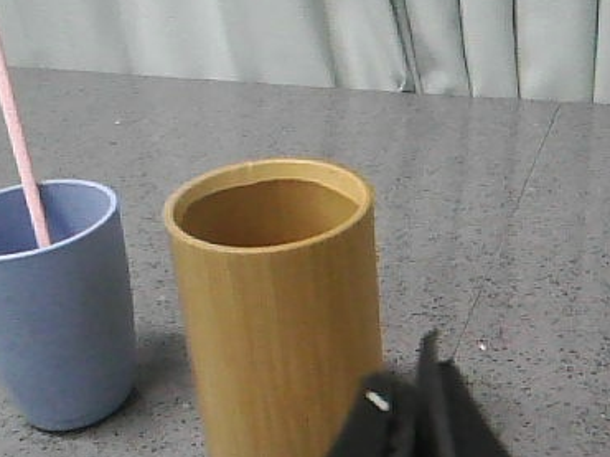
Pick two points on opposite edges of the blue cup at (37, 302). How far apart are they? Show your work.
Physical size ≈ 11.8 cm
Endpoints: (19, 187), (59, 430)
Apparent size = √((59 − 19)² + (430 − 187)²) = 246 px
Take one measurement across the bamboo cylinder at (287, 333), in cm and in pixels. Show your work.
Physical size ≈ 7.5 cm
Endpoints: (190, 352), (378, 317)
Apparent size = √((378 − 190)² + (352 − 317)²) = 191 px
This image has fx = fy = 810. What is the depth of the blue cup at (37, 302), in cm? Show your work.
Distance = focal length × physical size ÷ apparent size = 810 × 11.8 ÷ 246 = 38.9 cm
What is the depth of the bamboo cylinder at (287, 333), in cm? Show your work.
Distance = focal length × physical size ÷ apparent size = 810 × 7.5 ÷ 191 = 31.8 cm
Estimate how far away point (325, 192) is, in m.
0.348
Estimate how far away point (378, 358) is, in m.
0.343
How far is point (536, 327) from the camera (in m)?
0.454
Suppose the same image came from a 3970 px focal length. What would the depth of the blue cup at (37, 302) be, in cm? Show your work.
Distance = focal length × physical size ÷ apparent size = 3970 × 11.8 ÷ 246 = 190.4 cm
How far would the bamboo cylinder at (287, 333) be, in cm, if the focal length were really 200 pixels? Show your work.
Distance = focal length × physical size ÷ apparent size = 200 × 7.5 ÷ 191 = 7.9 cm
